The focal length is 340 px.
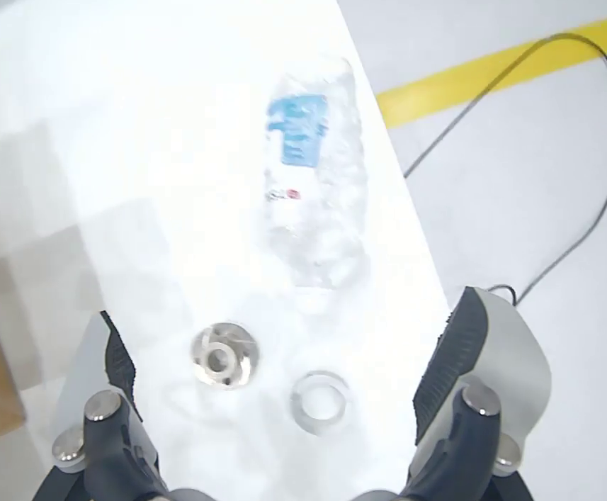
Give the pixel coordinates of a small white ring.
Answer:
[317,402]

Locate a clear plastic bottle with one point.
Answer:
[317,180]

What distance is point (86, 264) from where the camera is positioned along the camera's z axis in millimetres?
301

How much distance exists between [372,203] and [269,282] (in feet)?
0.35

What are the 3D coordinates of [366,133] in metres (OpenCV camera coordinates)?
(0.051, -0.094, 0.299)

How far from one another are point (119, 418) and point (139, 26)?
358mm

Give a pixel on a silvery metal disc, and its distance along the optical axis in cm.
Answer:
(223, 355), 27.3 cm

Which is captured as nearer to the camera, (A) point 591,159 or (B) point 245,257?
(B) point 245,257

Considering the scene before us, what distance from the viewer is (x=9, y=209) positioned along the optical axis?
31.0 cm

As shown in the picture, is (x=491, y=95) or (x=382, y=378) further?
(x=491, y=95)

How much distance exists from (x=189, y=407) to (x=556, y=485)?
3.216 feet

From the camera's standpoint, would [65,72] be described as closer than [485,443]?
No

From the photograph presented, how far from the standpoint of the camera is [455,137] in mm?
883

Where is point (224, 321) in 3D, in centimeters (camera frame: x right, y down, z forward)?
(-6.9, 6.5, 28.9)

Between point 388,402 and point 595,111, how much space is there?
999 mm

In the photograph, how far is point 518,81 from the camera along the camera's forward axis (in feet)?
2.92

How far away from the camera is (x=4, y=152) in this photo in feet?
1.03

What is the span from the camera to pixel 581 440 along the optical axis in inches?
30.84

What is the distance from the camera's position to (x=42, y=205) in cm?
30.8

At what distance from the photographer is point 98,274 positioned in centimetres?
29.9
